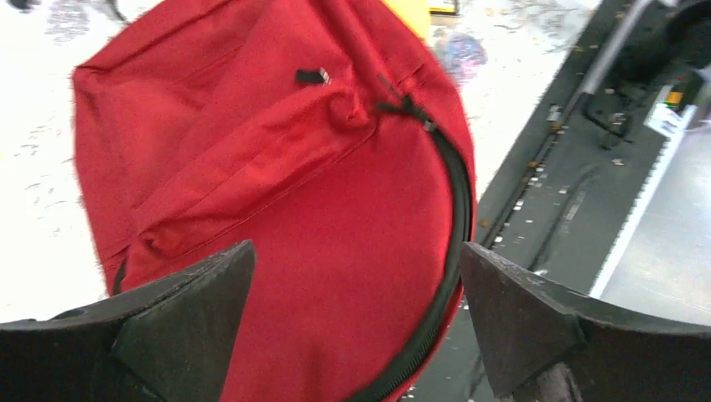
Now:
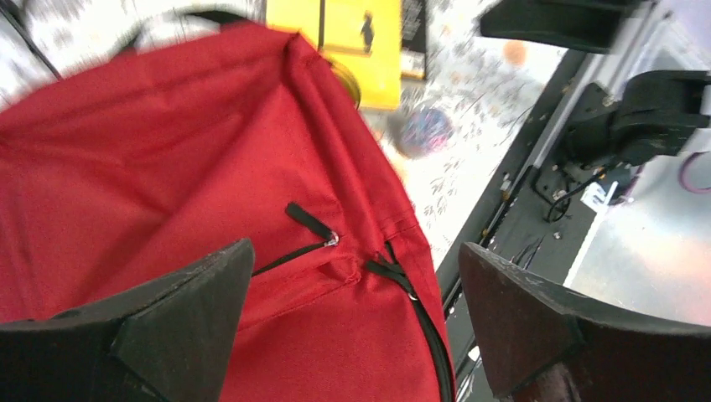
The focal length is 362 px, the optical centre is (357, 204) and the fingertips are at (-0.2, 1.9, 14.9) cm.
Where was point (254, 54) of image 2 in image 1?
out of view
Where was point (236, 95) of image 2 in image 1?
[263, 5]
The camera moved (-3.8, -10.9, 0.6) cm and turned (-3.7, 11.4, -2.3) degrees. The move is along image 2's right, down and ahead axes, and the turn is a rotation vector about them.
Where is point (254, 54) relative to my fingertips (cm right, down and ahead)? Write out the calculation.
Match in image 1: out of view, so can't triangulate
Depth by eye ≈ 30.3 cm
Right of the camera ≈ -8.7 cm
Down from the camera ≈ -12.8 cm
Offset = (right, down, depth) - fingertips = (-8.7, -12.8, 30.3) - (-0.2, 1.9, 14.9) = (-8.5, -14.7, 15.4) cm
Between the fingers? no
